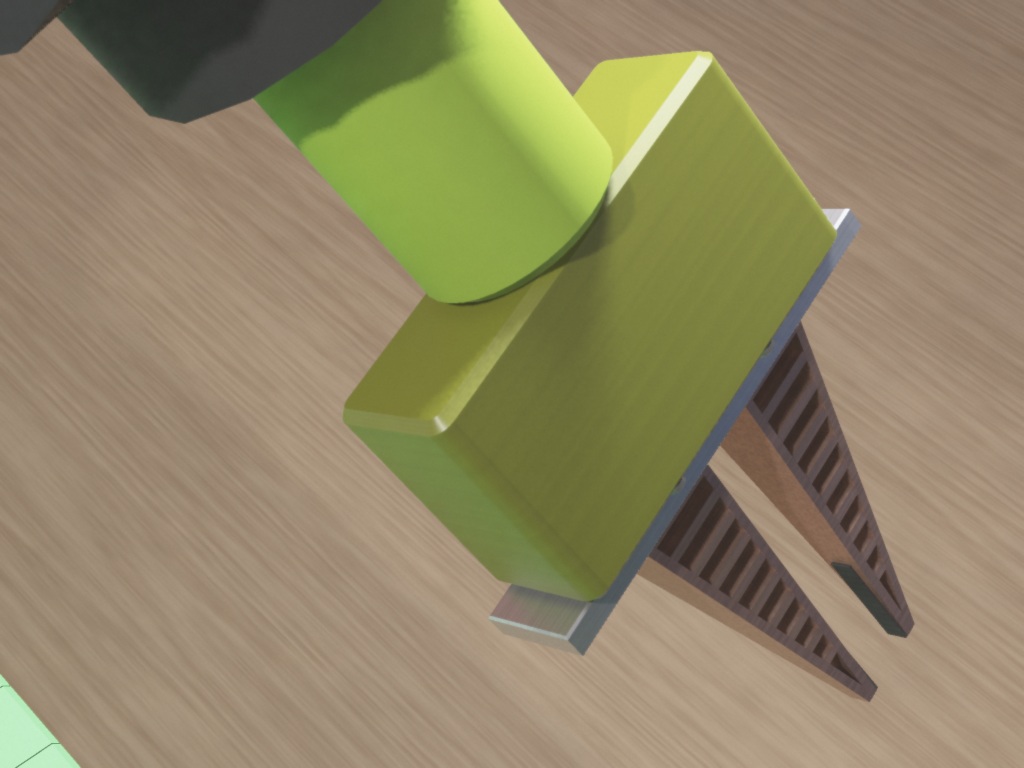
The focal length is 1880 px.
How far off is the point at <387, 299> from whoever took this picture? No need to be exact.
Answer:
157 cm
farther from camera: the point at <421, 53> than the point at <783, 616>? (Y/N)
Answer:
N
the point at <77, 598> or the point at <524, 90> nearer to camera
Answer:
the point at <524, 90>
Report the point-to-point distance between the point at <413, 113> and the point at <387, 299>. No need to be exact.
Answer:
126 cm
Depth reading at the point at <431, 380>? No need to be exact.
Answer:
33 cm
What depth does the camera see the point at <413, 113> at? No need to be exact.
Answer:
31 cm
